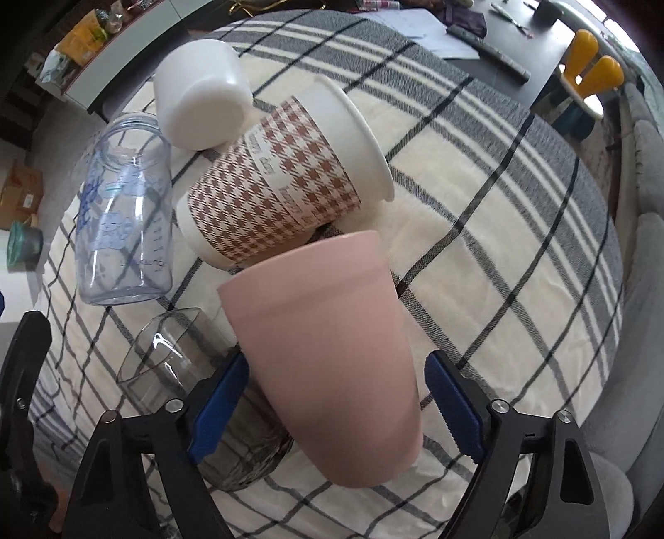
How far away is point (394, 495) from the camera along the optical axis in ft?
0.465

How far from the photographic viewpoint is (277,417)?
0.355ft

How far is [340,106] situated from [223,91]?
3.26 inches

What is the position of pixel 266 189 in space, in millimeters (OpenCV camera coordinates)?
(-27, -38, 94)

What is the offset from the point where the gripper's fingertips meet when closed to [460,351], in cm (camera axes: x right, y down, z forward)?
(7.6, 0.5, 1.3)

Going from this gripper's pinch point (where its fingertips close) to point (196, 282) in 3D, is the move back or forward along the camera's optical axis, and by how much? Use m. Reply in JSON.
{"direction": "forward", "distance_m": 0.023}

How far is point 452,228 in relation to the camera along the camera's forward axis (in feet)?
0.469

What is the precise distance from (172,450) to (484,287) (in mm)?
173

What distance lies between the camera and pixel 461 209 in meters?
0.143

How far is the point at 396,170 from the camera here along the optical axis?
0.146 meters

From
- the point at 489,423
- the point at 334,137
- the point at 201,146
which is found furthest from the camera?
the point at 201,146

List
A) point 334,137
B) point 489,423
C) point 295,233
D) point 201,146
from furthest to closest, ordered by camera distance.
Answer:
1. point 201,146
2. point 295,233
3. point 334,137
4. point 489,423

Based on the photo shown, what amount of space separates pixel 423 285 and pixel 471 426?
92 millimetres

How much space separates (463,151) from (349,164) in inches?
4.30

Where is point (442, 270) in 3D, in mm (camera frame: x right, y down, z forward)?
(64, -9, 144)

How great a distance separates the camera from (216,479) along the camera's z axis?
96 mm

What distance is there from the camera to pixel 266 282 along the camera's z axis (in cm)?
7.7

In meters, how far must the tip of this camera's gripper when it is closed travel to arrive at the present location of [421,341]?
0.052

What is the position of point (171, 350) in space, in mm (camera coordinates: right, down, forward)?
(-77, 31, 100)

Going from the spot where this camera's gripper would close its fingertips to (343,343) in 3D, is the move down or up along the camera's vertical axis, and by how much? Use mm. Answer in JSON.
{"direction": "up", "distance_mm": 18}

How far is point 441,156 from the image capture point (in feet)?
0.471

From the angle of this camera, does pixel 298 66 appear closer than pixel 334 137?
No

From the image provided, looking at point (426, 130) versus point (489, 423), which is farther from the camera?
point (426, 130)

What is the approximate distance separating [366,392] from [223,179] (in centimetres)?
10.2

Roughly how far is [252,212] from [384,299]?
0.063 metres

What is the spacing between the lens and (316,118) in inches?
3.20

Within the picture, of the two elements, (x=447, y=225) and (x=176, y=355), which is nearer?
(x=176, y=355)
